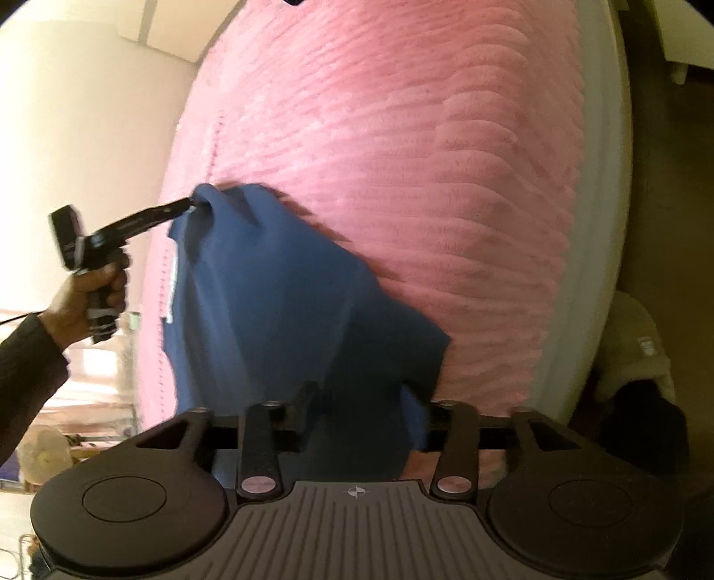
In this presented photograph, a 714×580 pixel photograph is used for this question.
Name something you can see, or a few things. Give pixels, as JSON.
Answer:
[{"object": "garment", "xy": [277, 290]}]

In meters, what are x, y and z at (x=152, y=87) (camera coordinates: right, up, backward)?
(-0.894, 1.002, -1.041)

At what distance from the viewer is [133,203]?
1191mm

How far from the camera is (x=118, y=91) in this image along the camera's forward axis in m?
0.945

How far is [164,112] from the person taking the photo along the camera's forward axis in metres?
1.132

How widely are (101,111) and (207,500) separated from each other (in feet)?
5.402

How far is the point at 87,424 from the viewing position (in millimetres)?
1812

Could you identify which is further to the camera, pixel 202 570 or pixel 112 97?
pixel 112 97

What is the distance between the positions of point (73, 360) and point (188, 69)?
2.039m

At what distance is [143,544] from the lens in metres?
0.035

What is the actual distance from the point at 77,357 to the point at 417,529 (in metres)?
2.642

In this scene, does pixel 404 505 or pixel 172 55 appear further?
pixel 172 55

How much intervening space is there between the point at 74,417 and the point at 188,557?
9.110 feet

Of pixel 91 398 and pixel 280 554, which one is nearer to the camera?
pixel 280 554

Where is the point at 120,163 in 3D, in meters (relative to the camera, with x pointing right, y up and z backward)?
(-1.012, 0.641, -1.092)

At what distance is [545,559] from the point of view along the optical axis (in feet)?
0.112

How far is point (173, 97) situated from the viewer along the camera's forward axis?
44.43 inches

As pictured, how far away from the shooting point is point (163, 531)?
4.0 cm
